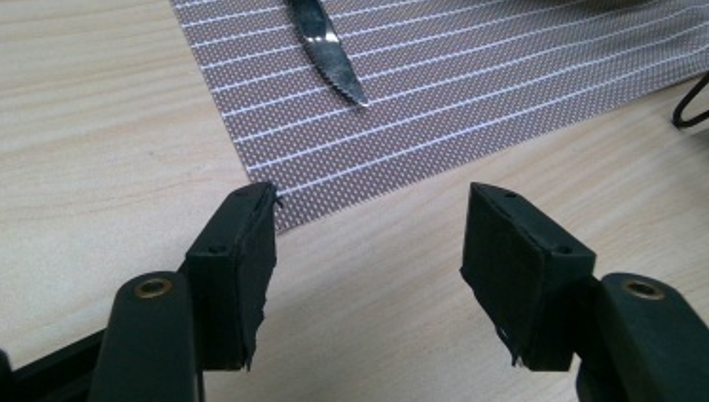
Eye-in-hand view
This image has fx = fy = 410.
Estimate the distance between the camera and the placemat seen at 467,73.
(A) 3.5 in
(B) 7.0 in
(C) 14.2 in
B
I'd like the distance from the camera to the spot at pixel 463,127.
(A) 3.0 in
(B) 6.4 in
(C) 13.6 in
(D) 1.4 in
B
Between the spot at pixel 656,23 and the spot at pixel 203,48, what's closest to the camera?
(A) the spot at pixel 656,23
(B) the spot at pixel 203,48
B
Less than 12 in from the camera: is that where the spot at pixel 402,19 is?
(A) No
(B) Yes
B
quick q: the spot at pixel 308,107 under 4 in from the cam?
(A) No
(B) Yes
A
At what distance from the camera does the spot at pixel 590,243 appear?
(A) 12.4 in
(B) 5.8 in
B
